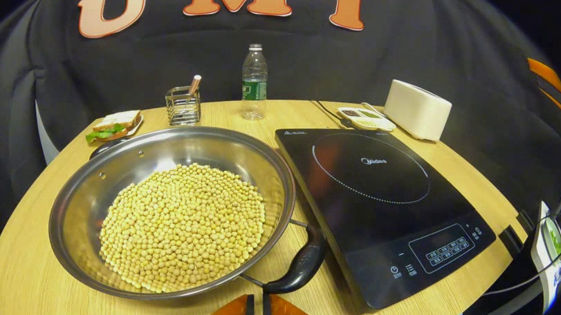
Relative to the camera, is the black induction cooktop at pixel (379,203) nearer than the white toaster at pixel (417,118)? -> yep
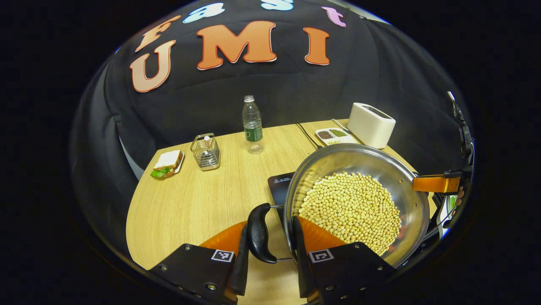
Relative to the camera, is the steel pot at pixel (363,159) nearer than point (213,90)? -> yep
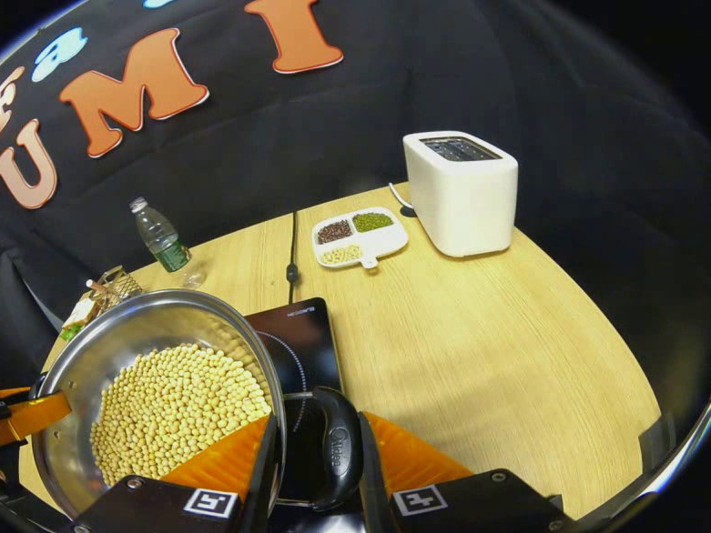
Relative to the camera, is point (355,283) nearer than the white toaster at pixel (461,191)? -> nope
